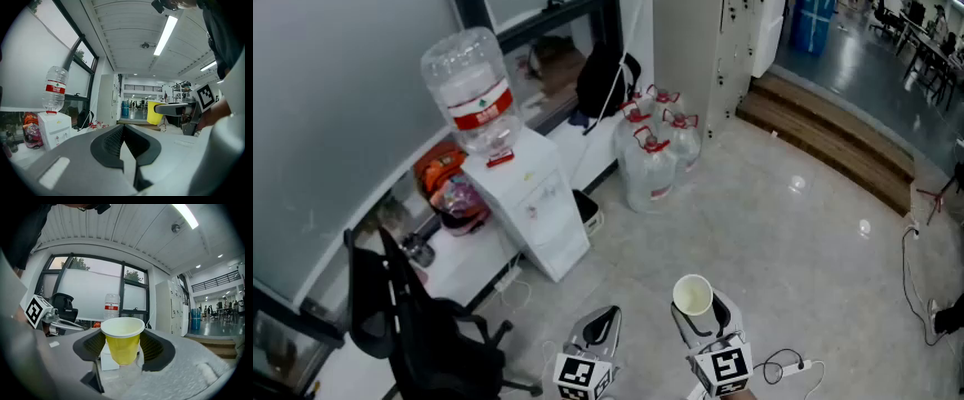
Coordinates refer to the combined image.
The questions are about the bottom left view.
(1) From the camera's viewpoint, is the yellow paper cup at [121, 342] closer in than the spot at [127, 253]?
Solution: yes
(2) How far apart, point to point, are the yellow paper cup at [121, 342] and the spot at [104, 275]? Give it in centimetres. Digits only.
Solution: 156.4
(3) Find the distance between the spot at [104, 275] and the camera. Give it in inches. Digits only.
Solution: 54.5
